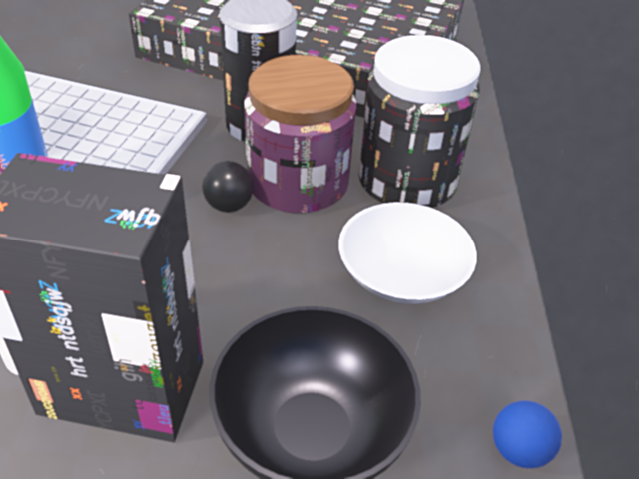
The box at pixel (91, 290) lies at roughly 35.0 centimetres from the camera.
The ball at pixel (228, 186) lies at roughly 56.9 centimetres from the camera.
The point at (504, 369) lies at roughly 49.7 centimetres from the camera.
The jar at pixel (418, 120) lies at roughly 54.0 centimetres from the camera.
The point at (519, 411) lies at roughly 42.9 centimetres from the camera.
The point at (51, 151) lies at roughly 62.2 centimetres from the camera.
The segment joining the point at (190, 332) and the point at (619, 266) has a length of 131.3 centimetres.
The estimated depth of the point at (281, 147) from the camera is 54.9 centimetres.
